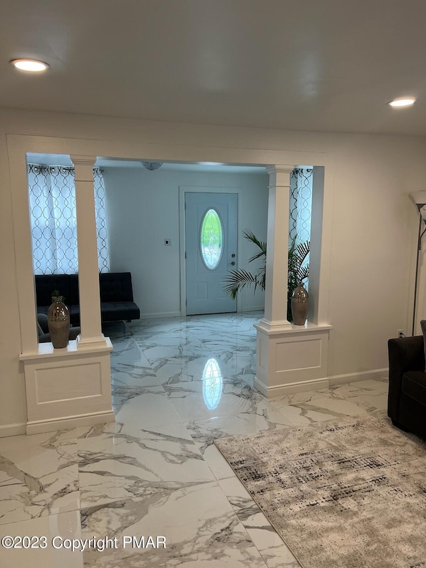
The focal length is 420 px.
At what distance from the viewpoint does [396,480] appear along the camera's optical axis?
2.54 meters

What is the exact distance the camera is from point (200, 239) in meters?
7.03

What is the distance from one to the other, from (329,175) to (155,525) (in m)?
3.00

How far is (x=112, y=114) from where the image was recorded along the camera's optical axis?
9.89 ft

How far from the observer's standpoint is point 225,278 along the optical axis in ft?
23.6

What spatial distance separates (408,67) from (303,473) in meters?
2.35

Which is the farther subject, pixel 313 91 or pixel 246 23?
pixel 313 91

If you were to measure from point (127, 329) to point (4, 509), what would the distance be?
3.96 m

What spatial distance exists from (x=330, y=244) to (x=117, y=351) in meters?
2.87

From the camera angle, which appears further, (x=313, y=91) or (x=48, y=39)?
(x=313, y=91)

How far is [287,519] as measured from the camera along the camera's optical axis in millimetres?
2217

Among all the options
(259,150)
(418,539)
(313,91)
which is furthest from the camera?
(259,150)

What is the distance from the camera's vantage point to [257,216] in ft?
23.9

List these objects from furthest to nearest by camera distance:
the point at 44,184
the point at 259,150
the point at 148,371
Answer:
the point at 44,184, the point at 148,371, the point at 259,150

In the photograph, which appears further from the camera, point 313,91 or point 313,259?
point 313,259

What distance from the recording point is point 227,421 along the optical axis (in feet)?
10.9

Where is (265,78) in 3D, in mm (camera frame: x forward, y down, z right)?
(2264, -1098, 283)

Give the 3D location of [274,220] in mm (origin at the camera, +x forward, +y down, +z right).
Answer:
(3678, -556, 536)

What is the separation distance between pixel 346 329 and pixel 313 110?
2046 mm

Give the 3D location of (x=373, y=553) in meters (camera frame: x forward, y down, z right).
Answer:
(1.98, 1.26, 0.75)

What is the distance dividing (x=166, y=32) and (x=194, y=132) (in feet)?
5.25

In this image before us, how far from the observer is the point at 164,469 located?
2678 mm

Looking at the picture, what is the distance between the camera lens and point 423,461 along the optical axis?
2.74 metres
